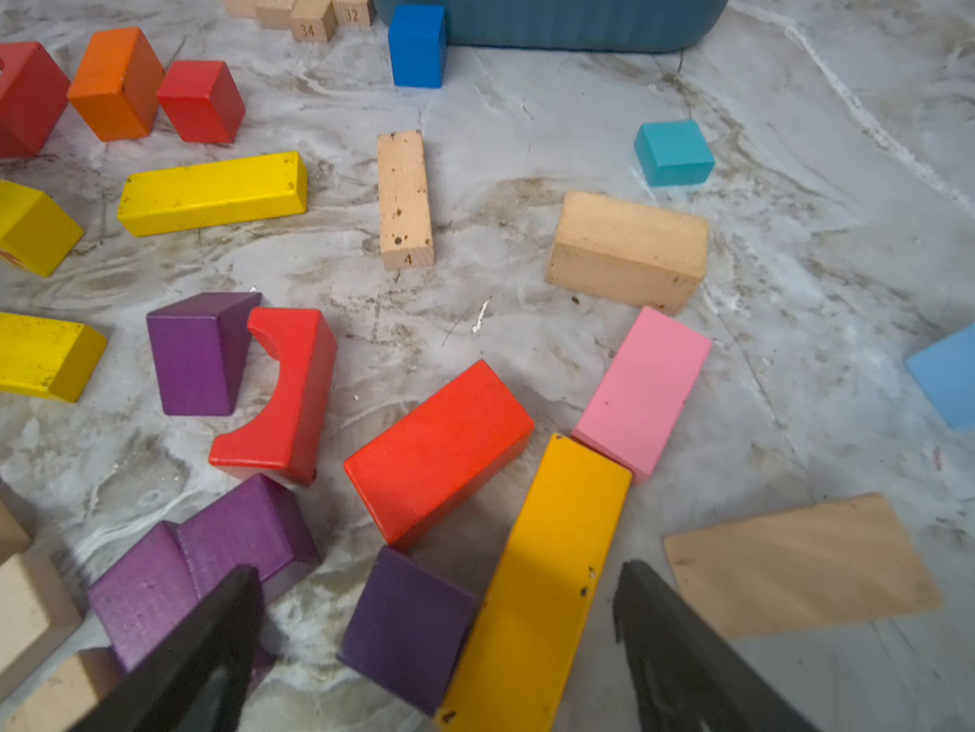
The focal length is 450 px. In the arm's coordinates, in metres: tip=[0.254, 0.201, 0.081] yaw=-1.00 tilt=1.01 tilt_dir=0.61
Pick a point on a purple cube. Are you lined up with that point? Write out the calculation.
Purple cube: pixel (406, 626)
Going straight down, the gripper lands at: (451, 596)
Error right in the image ≈ -0.013 m
Error up in the image ≈ -0.007 m
Image right, in the arm's axes = (cos(yaw), sin(yaw)) = (cos(-1.00), sin(-1.00)) = (0.540, -0.841)
Image up, in the arm's axes = (-sin(yaw), cos(yaw)) = (0.841, 0.540)
Move = error right * image right + error up * image up = -0.013 * (0.540, -0.841) + (-0.007) * (0.841, 0.540) = (-0.013, 0.007) m
New position = tip + move = (0.254, 0.201) + (-0.013, 0.007) = (0.241, 0.208) m
Distance to move = sqrt((-0.013)^2 + 0.007^2) = 0.015 m
Lined up (within 0.02 m)? 0.015 < 0.02, so yes
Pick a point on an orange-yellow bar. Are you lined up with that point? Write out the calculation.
Orange-yellow bar: pixel (543, 571)
Going straight down, the gripper lands at: (451, 596)
Error right in the image ≈ 0.029 m
Error up in the image ≈ 0.008 m
Image right, in the arm's axes = (cos(yaw), sin(yaw)) = (cos(-1.00), sin(-1.00)) = (0.540, -0.841)
Image up, in the arm's axes = (-sin(yaw), cos(yaw)) = (0.841, 0.540)
Move = error right * image right + error up * image up = 0.029 * (0.540, -0.841) + 0.008 * (0.841, 0.540) = (0.022, -0.020) m
New position = tip + move = (0.254, 0.201) + (0.022, -0.020) = (0.276, 0.181) m
Distance to move = sqrt(0.022^2 + (-0.020)^2) = 0.030 m
Lined up (within 0.02 m)? 0.030 >= 0.02, so no
